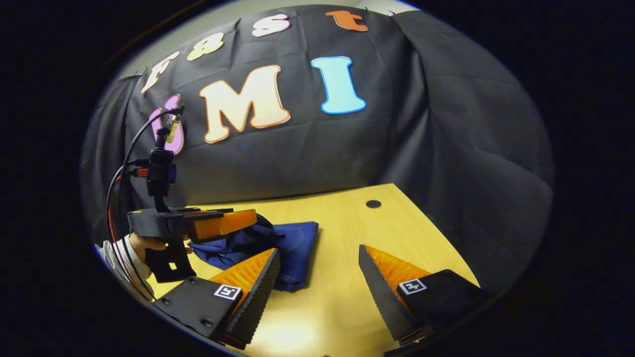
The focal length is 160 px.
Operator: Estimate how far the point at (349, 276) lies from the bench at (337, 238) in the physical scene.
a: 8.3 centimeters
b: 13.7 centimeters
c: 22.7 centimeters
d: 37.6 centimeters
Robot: b: 13.7 centimeters
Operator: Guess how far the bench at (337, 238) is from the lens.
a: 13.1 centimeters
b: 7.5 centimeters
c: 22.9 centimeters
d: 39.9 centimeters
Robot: d: 39.9 centimeters
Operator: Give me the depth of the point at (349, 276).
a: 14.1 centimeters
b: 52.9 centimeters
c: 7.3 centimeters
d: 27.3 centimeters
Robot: d: 27.3 centimeters
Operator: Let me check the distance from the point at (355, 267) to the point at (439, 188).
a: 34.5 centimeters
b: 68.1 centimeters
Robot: b: 68.1 centimeters
